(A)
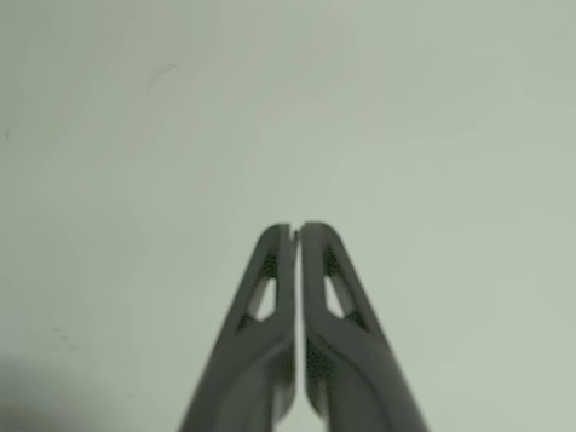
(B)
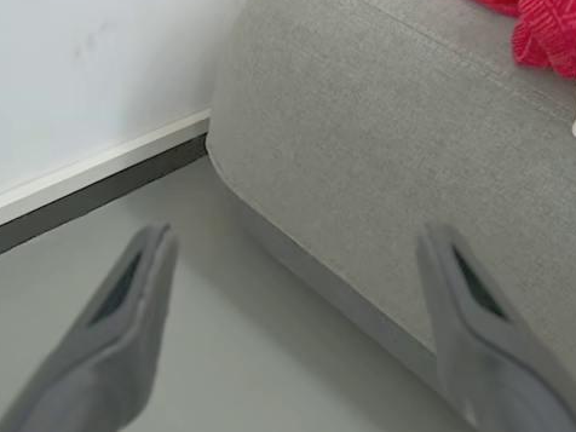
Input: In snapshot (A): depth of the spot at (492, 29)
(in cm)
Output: Its depth is about 52.5 centimetres.
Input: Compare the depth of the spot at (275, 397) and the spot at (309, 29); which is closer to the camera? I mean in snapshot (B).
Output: That would be the spot at (309, 29).
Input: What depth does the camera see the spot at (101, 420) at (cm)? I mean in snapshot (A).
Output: Estimated at 86.4 centimetres.
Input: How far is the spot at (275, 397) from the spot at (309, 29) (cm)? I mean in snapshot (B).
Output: Roughly 31.7 centimetres in a straight line.
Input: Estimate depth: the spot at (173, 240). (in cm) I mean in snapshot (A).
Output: It's roughly 67.5 centimetres from the lens.
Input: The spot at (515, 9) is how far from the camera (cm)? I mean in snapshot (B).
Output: Approximately 40.2 centimetres.
